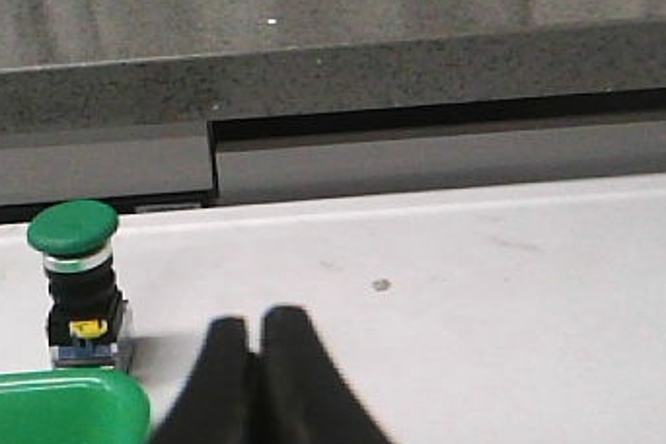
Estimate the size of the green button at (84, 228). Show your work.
Real size ≈ 3.5 cm
Endpoints: (30, 228), (115, 228)
Apparent size = 115 − 30 = 85 px
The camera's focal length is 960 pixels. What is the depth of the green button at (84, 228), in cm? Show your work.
Distance from the camera = focal length × real size ÷ apparent size = 960 × 3.5 ÷ 85 = 39.5 cm
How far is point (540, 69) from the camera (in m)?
0.514
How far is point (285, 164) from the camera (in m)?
0.558
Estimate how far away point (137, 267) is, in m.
0.508
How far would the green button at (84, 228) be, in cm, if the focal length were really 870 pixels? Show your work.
Distance from the camera = focal length × real size ÷ apparent size = 870 × 3.5 ÷ 85 = 35.8 cm
